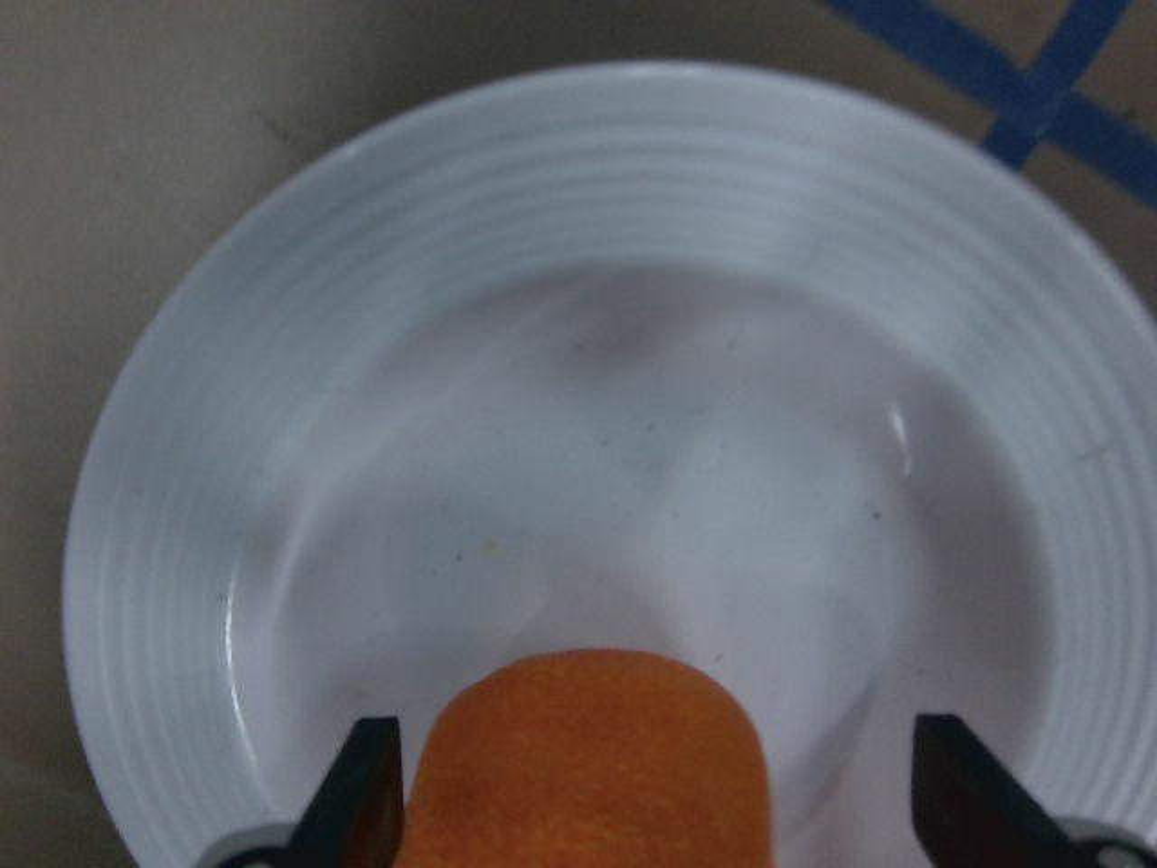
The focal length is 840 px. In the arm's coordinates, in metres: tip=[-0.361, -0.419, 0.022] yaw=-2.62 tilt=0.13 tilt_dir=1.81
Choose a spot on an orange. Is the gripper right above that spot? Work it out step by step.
Orange: pixel (581, 758)
Spot straight below the gripper: (648, 738)
Gap right in the picture ≈ -0.012 m
Gap up in the picture ≈ 0.003 m
Picture right, in the arm's axes = (cos(yaw), sin(yaw)) = (cos(-2.62), sin(-2.62)) = (-0.867, -0.498)
Picture up, in the arm's axes = (-sin(yaw), cos(yaw)) = (0.498, -0.867)
Move = gap right × picture right + gap up × picture up = -0.012 × (-0.867, -0.498) + 0.003 × (0.498, -0.867) = (0.012, 0.003) m
New position = tip + move = (-0.361, -0.419) + (0.012, 0.003) = (-0.349, -0.416) m
Distance to move = √(0.012² + 0.003²) = 0.012 m
Lined up (within 0.02 m)? 0.012 < 0.02, so yes
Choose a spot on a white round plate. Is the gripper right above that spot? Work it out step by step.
White round plate: pixel (696, 362)
Spot straight below the gripper: (648, 738)
Gap right in the picture ≈ 0.011 m
Gap up in the picture ≈ 0.069 m
Picture right, in the arm's axes = (cos(yaw), sin(yaw)) = (cos(-2.62), sin(-2.62)) = (-0.867, -0.498)
Picture up, in the arm's axes = (-sin(yaw), cos(yaw)) = (0.498, -0.867)
Move = gap right × picture right + gap up × picture up = 0.011 × (-0.867, -0.498) + 0.069 × (0.498, -0.867) = (0.025, -0.065) m
New position = tip + move = (-0.361, -0.419) + (0.025, -0.065) = (-0.336, -0.484) m
Distance to move = √(0.025² + (-0.065)²) = 0.070 m
Lined up (within 0.02 m)? 0.070 ≥ 0.02, so no
